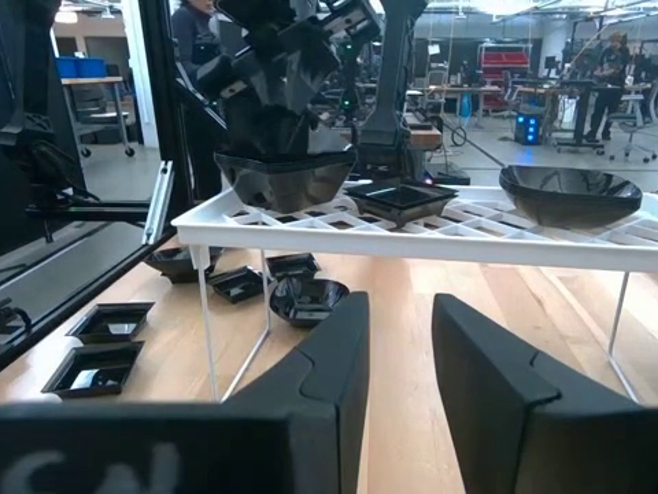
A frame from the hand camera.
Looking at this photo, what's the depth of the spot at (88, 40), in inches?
~148.0 in
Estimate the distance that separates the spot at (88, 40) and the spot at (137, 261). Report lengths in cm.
~391.7 cm
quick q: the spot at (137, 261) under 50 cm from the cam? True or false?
False
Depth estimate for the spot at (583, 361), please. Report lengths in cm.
~38.2 cm
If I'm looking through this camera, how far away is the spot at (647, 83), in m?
~3.637 m
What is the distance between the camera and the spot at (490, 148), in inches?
~146.0 in
